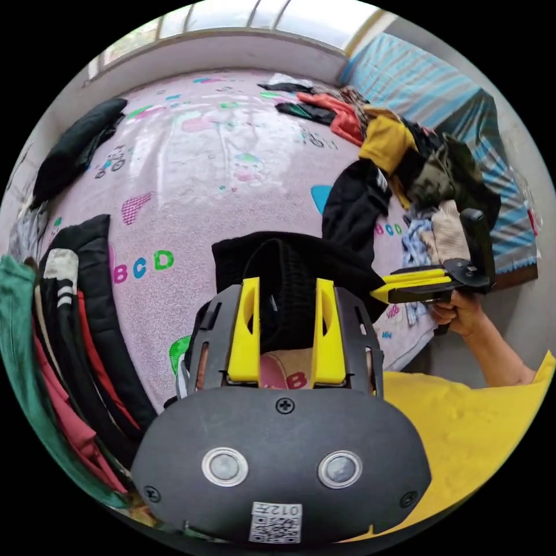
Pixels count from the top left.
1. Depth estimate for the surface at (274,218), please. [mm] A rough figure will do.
318 mm
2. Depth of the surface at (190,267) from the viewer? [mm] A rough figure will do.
254 mm
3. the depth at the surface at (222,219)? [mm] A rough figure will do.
287 mm
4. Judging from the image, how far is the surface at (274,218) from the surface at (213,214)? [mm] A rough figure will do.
121 mm
